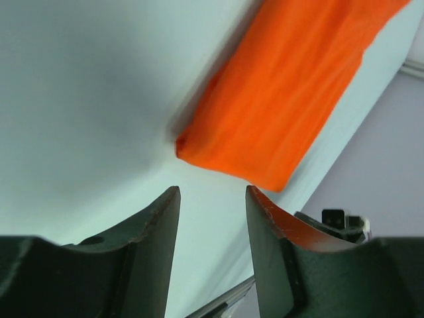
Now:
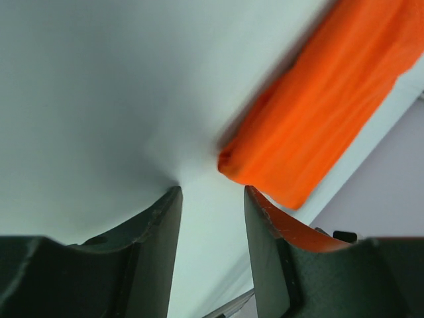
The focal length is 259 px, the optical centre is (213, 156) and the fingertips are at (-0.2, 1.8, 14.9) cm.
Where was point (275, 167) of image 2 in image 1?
[239, 149]
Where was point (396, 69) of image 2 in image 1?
[358, 42]
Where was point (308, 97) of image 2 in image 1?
[258, 77]
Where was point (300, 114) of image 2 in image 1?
[254, 95]
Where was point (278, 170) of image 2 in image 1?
[244, 152]
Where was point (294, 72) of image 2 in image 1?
[239, 54]
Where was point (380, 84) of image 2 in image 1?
[344, 58]
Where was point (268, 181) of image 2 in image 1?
[235, 164]
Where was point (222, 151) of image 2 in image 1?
[179, 137]
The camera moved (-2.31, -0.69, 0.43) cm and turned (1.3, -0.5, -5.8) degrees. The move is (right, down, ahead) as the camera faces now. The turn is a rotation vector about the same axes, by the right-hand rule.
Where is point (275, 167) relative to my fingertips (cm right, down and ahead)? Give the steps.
In image 1: (239, 149)
Lens distortion: small
Corrected for the turn = (239, 149) rotated by (-1.3, 0.5, 5.8) degrees = (242, 158)
Shift in x = 242 − 275 = -33 px
Pixels from centre = 242 − 213 = 29 px
Depth = (focal length × move right − pixels from centre × move ahead) / shift = (259 × (-2.31) − 29 × 0.43) / (-33) = (-598.29 − 12.47) / (-33) = -610.76 / (-33) = 18.5 cm
Right of the camera = (x − centre x) × depth / focal length = (275 − 213) × 18.5 / 259 = 4.4 cm
Down from the camera = (y − centre y) × depth / focal length = (167 − 156) × 18.5 / 259 = 0.8 cm
From the fingertips = (right, down, depth) − fingertips = (4.4, 0.8, 18.5) − (-0.2, 1.8, 14.9) = (4.6, -1.0, 3.6) cm
Would closing now pinch that exact spot? no
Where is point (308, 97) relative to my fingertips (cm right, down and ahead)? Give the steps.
In image 1: (258, 77)
Lens distortion: small
Corrected for the turn = (258, 77) rotated by (-1.3, 0.5, 5.8) degrees = (267, 88)
Shift in x = 267 − 308 = -41 px
Pixels from centre = 267 − 213 = 54 px
Depth = (focal length × move right − pixels from centre × move ahead) / shift = (259 × (-2.31) − 54 × 0.43) / (-41) = (-598.29 − 23.22) / (-41) = -621.51 / (-41) = 15.2 cm
Right of the camera = (x − centre x) × depth / focal length = (308 − 213) × 15.2 / 259 = 5.6 cm
Down from the camera = (y − centre y) × depth / focal length = (97 − 156) × 15.2 / 259 = -3.5 cm
From the fingertips = (right, down, depth) − fingertips = (5.6, -3.5, 15.2) − (-0.2, 1.8, 14.9) = (5.8, -5.3, 0.3) cm
Would closing now pinch that exact spot? no
